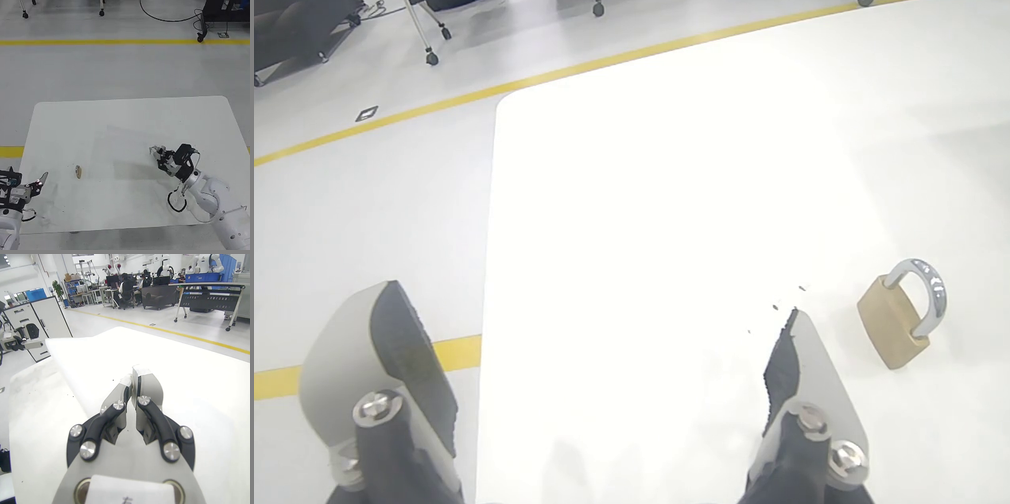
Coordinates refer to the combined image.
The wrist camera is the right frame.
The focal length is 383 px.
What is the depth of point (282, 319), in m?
1.36
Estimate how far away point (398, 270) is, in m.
1.36
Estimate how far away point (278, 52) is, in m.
2.83
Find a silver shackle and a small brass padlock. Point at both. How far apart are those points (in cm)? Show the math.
Silver shackle: at (932, 293), depth ≈ 17.3 cm
Small brass padlock: at (892, 325), depth ≈ 20.2 cm
Difference in the image plane ≈ 1.7 cm
Depth difference = 20.2 - 17.3 = 2.9 cm
Distance = sqrt(difference in the image plane^2 + depth difference^2) = sqrt(1.7^2 + 2.9^2) = 3.4 cm
